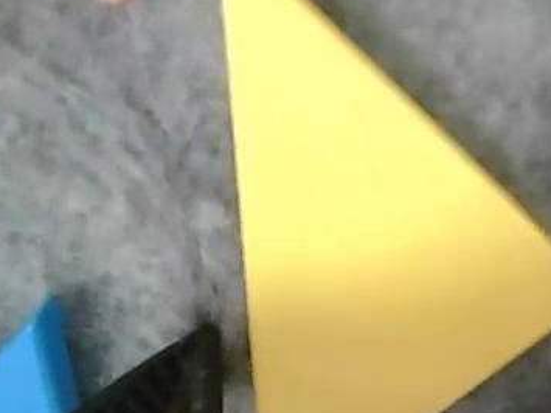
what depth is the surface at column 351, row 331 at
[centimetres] roughly 10.4 centimetres
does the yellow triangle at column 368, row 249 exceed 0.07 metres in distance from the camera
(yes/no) yes
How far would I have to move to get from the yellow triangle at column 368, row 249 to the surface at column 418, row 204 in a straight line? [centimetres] roughly 0.9 centimetres
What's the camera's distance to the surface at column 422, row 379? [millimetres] roughly 106 millimetres
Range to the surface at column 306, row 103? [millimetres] roughly 89 millimetres
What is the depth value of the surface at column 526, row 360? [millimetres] roughly 112 millimetres
